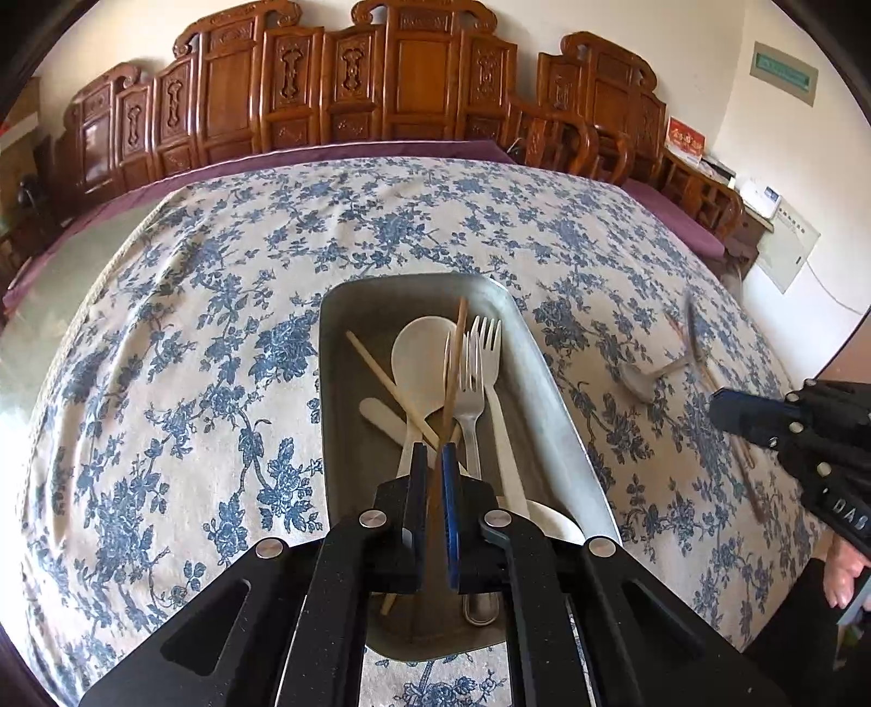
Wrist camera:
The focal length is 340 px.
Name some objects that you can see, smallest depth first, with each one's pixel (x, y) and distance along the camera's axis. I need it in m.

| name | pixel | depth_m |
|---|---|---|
| metal tray | [556, 470] | 0.178 |
| silver fork | [470, 403] | 0.209 |
| white plastic spoon | [417, 353] | 0.210 |
| metal spoon | [642, 385] | 0.251 |
| purple seat cushion | [700, 241] | 0.814 |

